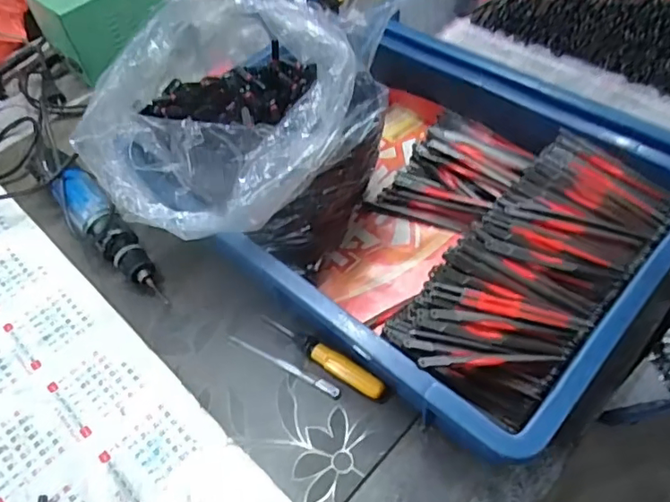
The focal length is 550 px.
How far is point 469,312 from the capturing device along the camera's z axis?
14.55 inches

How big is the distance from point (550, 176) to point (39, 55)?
61.7 cm

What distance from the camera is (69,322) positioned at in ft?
1.585

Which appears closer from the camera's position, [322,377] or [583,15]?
[322,377]

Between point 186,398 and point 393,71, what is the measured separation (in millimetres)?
382

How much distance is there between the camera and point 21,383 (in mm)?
450

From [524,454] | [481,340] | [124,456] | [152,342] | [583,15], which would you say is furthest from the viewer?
[583,15]

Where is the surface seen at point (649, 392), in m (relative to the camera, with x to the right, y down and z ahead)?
(0.575, 0.257, 1.005)

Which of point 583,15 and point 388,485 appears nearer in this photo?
point 388,485

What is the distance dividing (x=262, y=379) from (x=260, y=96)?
250 millimetres

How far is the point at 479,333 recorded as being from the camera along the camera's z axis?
0.364m

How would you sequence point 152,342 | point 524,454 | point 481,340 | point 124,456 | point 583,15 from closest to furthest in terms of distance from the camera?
point 524,454 → point 481,340 → point 124,456 → point 152,342 → point 583,15

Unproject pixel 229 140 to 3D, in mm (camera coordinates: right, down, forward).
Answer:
(-78, -82, 409)

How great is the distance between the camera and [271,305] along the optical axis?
0.471 metres

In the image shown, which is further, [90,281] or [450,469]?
[90,281]

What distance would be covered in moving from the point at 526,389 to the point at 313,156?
21.9cm

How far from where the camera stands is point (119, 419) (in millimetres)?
424

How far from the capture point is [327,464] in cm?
38.8

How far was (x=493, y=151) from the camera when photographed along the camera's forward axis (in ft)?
1.661

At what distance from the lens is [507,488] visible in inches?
14.64

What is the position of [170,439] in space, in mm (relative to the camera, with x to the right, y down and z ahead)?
(-123, 141, 410)

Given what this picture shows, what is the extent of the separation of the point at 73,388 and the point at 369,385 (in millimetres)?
239

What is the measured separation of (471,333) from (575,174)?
0.178 metres
